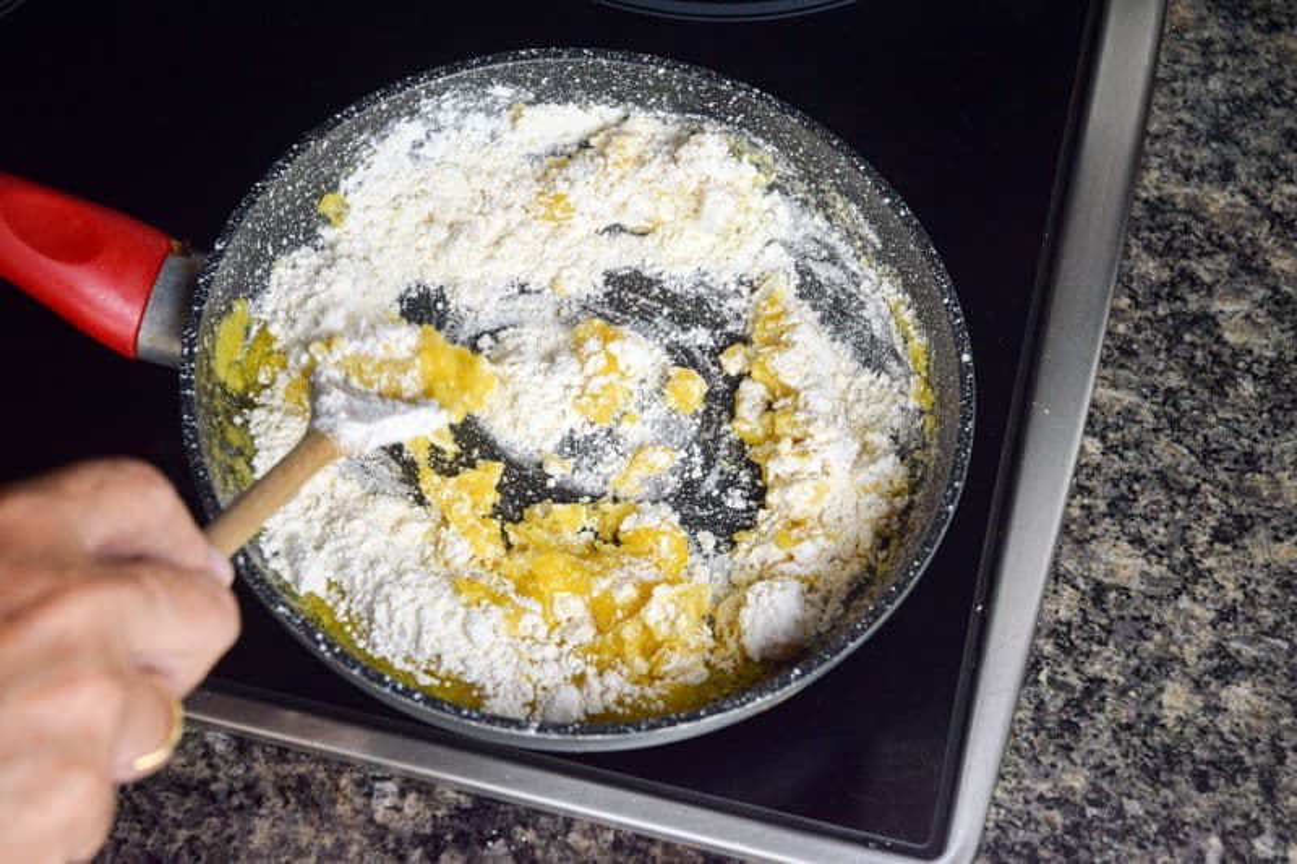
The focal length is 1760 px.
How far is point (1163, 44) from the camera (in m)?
0.708
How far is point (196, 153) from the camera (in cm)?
70.2
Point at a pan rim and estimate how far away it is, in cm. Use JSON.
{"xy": [589, 730], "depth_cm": 54.5}
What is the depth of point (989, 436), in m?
0.645
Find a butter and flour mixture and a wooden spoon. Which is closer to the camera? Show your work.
Butter and flour mixture: pixel (581, 407), depth ≈ 65.9 cm
Wooden spoon: pixel (320, 449), depth ≈ 56.5 cm
Compare the depths: 56.5 < 65.9
Closer to the camera: wooden spoon
